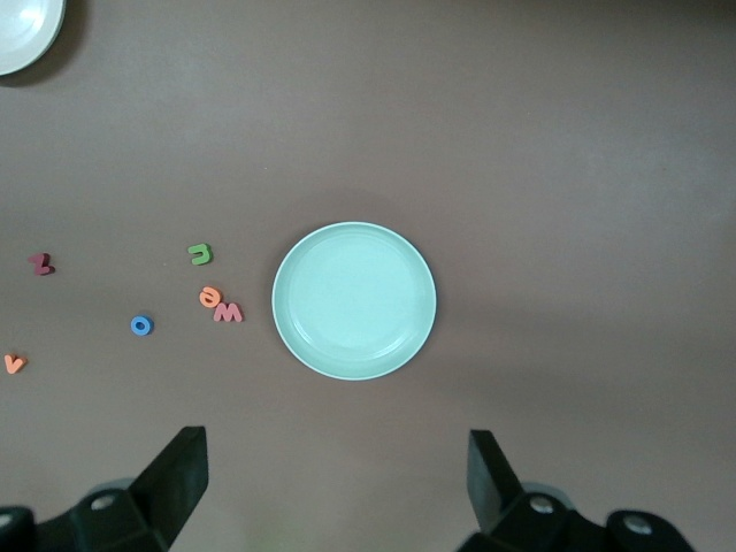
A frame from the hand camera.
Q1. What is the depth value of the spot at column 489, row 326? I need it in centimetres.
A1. 57.4 cm.

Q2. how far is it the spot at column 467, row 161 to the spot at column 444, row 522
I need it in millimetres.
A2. 500 mm.

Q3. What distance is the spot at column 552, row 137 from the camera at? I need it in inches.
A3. 20.8 in.

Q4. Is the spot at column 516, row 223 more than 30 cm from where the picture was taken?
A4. Yes.

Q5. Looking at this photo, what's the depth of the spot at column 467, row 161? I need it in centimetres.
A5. 53.2 cm.

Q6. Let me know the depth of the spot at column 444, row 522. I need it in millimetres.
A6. 632 mm.

